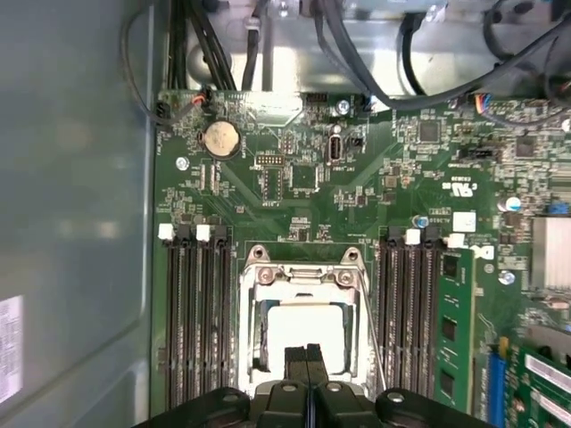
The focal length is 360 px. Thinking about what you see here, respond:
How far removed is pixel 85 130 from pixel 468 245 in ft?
0.69

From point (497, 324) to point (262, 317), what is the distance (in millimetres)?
140

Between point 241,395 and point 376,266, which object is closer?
point 241,395

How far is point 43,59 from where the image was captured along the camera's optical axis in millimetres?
116

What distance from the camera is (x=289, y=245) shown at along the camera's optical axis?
0.21m

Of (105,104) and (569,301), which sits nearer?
(105,104)

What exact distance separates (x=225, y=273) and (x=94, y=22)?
13.6 centimetres

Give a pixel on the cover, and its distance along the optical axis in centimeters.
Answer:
(302, 275), 20.3 centimeters

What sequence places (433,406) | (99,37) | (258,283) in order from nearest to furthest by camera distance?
(433,406)
(99,37)
(258,283)

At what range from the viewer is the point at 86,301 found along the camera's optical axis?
5.69 inches

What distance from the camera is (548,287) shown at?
0.20 metres

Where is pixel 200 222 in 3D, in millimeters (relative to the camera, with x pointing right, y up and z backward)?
(-49, -3, -209)

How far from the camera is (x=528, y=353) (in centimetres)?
18.1

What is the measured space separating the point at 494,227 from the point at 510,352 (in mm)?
71

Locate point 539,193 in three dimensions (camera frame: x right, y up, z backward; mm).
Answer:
(153, 14, -210)

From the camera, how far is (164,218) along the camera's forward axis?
0.21m

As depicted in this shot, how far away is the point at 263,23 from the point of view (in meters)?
0.22

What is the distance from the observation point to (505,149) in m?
0.21
